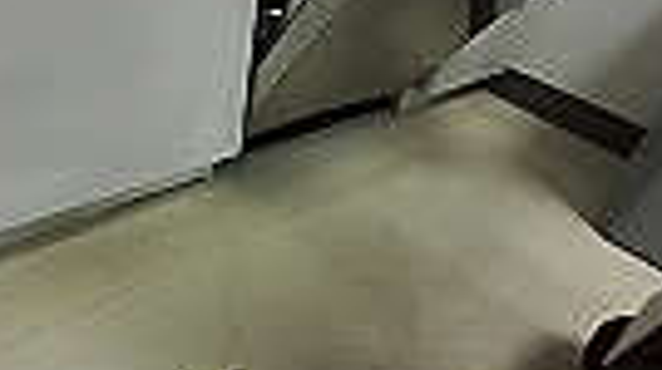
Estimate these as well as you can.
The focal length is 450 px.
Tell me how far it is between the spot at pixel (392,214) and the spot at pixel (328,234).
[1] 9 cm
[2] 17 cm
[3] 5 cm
2
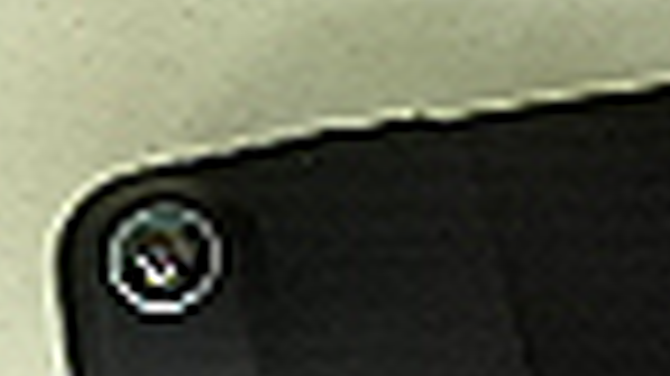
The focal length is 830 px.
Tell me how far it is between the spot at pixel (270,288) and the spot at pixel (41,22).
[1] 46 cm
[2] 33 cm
1
